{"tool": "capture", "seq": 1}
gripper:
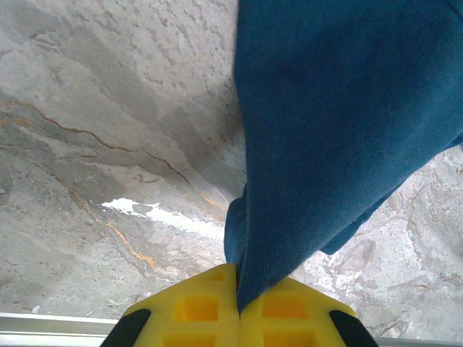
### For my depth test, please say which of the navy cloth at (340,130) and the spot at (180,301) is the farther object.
the navy cloth at (340,130)

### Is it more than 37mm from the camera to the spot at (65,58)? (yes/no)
yes

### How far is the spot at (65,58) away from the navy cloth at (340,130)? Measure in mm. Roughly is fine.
105mm

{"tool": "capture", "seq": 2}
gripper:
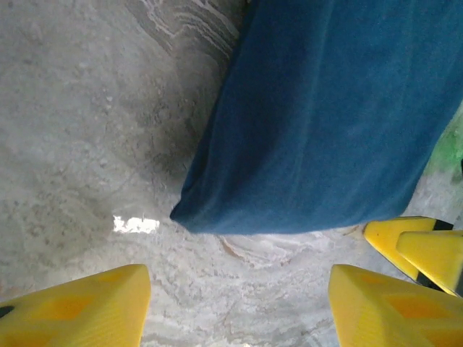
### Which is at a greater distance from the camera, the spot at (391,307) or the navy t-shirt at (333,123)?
the navy t-shirt at (333,123)

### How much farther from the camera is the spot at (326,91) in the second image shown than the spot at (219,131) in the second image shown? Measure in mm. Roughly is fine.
25mm

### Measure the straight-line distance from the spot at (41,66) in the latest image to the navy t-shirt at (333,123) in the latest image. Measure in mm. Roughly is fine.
111mm

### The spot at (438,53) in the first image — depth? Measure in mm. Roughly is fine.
135mm

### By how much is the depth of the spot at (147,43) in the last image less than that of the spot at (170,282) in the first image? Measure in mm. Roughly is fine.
63mm

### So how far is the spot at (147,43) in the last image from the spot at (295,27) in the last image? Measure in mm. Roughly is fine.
47mm

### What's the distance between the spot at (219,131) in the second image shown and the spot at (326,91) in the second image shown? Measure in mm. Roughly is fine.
55mm

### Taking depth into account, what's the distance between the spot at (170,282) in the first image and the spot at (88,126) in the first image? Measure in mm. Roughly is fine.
86mm

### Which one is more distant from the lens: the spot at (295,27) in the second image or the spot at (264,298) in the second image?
the spot at (264,298) in the second image

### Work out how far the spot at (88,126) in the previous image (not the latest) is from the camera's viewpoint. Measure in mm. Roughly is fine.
102mm

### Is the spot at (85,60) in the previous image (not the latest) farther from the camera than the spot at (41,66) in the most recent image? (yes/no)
yes

